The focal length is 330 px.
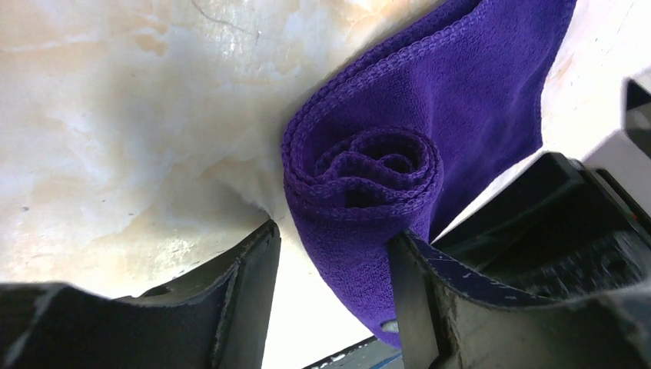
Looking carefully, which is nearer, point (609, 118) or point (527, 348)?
point (527, 348)

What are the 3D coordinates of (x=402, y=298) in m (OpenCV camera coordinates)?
(0.027, 0.039, 0.114)

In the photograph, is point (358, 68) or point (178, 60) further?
point (358, 68)

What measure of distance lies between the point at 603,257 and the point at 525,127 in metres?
0.109

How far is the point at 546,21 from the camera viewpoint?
6.35 inches

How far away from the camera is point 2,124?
7.9cm

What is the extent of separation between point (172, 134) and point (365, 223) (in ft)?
0.235

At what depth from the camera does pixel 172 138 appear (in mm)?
105

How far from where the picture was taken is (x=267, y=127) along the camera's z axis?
0.123 m

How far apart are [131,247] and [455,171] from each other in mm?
177

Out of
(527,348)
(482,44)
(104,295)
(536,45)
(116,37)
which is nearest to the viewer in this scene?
(527,348)

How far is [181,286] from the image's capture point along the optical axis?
0.251 ft

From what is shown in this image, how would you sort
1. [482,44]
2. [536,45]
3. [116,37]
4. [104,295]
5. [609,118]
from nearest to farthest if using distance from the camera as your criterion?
[116,37] < [104,295] < [482,44] < [536,45] < [609,118]

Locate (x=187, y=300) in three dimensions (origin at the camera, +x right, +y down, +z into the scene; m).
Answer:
(-0.025, 0.021, 0.060)

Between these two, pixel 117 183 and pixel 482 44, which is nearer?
pixel 117 183

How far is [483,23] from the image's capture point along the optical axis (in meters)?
0.139

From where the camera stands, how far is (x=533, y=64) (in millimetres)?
177

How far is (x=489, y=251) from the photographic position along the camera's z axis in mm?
194

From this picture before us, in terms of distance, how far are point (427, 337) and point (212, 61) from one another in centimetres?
9.7

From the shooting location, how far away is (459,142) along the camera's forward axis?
0.187 meters

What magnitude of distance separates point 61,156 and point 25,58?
2.6 cm

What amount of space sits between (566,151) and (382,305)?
0.332 m

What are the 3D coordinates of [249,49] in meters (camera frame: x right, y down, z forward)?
(-0.024, -0.042, 0.103)
